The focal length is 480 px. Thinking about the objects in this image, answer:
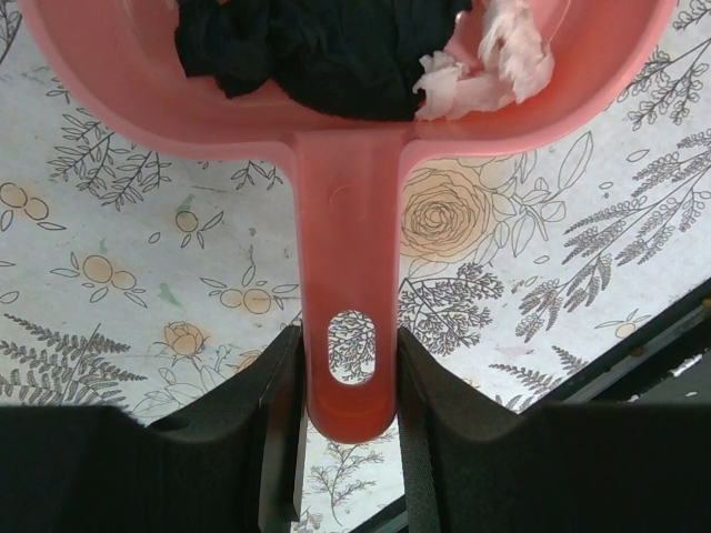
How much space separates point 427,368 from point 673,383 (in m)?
0.181

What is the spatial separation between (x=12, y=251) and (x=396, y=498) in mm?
229

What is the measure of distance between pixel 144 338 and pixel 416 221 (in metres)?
0.123

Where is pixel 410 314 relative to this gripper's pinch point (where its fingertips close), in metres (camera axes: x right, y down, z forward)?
(0.024, -0.001, 0.047)

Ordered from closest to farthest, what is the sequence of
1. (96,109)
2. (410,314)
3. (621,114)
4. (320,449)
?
(96,109), (621,114), (410,314), (320,449)

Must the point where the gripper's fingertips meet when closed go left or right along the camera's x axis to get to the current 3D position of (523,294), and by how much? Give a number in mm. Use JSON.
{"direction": "right", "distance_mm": 69}

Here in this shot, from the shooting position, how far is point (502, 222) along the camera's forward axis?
0.564 feet

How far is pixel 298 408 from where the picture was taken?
0.107m

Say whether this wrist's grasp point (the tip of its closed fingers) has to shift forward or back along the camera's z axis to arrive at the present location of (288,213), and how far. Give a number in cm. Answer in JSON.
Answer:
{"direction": "forward", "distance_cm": 1.9}

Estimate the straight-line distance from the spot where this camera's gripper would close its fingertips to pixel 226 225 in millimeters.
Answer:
61

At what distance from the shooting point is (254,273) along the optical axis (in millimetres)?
183

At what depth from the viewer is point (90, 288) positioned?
0.185 metres

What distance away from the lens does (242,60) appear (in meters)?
0.117

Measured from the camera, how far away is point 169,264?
0.180m

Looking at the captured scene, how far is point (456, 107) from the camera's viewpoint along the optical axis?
11.8 centimetres

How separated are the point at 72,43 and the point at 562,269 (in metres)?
0.170

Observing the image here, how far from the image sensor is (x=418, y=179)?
0.530 ft

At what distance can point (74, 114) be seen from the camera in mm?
148

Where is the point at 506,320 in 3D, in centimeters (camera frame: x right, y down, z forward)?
(6.3, 2.2, 19.8)

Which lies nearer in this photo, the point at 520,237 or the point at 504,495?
the point at 504,495

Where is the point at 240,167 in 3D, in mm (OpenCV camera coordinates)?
(-38, -33, 158)

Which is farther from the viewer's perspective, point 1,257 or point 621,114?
point 1,257

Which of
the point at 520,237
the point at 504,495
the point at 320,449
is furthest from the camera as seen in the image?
the point at 320,449

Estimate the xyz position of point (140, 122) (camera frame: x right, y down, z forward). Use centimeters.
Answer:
(-4.9, -3.3, 10.9)

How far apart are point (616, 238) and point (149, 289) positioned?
179 millimetres

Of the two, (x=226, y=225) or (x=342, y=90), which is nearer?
(x=342, y=90)

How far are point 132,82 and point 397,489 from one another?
243 mm
